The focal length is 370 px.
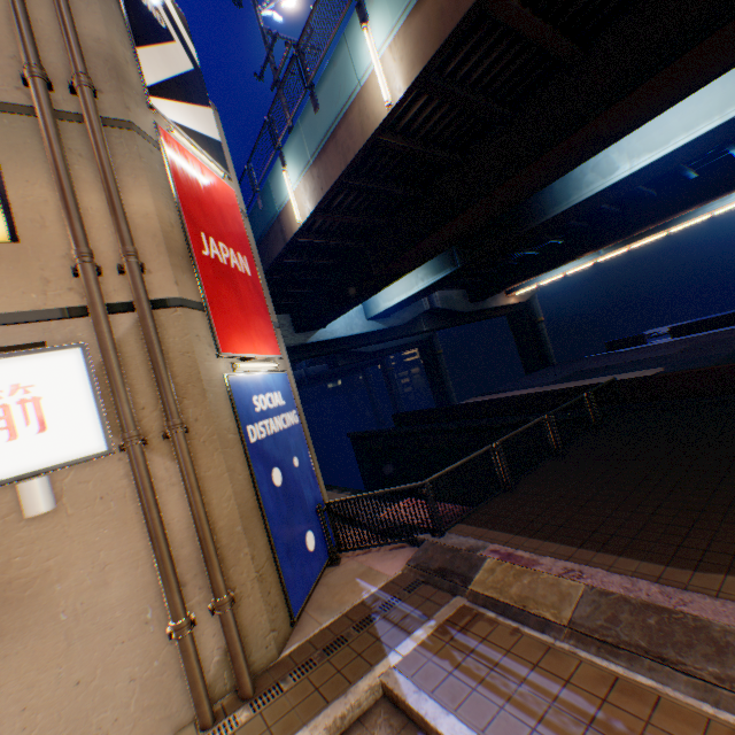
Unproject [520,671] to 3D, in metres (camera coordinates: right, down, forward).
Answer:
(1.76, 3.48, 4.21)

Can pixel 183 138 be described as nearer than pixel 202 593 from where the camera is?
No

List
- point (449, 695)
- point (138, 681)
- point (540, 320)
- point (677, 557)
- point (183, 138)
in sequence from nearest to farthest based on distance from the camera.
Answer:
point (449, 695) → point (138, 681) → point (677, 557) → point (183, 138) → point (540, 320)

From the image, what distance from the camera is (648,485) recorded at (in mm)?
7234

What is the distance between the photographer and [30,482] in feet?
13.8

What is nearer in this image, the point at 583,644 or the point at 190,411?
the point at 583,644

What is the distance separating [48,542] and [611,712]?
21.0 ft

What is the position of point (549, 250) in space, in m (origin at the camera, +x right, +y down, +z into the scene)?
(12.65, -8.10, 25.55)

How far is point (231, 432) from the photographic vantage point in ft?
20.2

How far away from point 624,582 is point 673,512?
87.0 inches

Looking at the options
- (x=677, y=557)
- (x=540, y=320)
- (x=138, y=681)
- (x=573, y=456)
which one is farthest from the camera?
(x=540, y=320)

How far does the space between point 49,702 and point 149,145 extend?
26.0ft

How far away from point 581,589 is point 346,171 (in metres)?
10.3

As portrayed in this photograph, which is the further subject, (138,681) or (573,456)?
(573,456)

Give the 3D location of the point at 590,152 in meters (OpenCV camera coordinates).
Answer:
(5.88, -5.67, 9.68)

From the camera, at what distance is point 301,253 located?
1523 centimetres

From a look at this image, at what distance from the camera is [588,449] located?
10141mm

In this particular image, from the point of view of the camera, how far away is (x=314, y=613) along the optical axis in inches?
257

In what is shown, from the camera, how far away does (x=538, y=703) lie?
12.4 ft

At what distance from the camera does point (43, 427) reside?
14.8 ft

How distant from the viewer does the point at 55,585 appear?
446cm

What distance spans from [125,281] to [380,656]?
6.50m

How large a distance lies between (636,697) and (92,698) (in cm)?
606
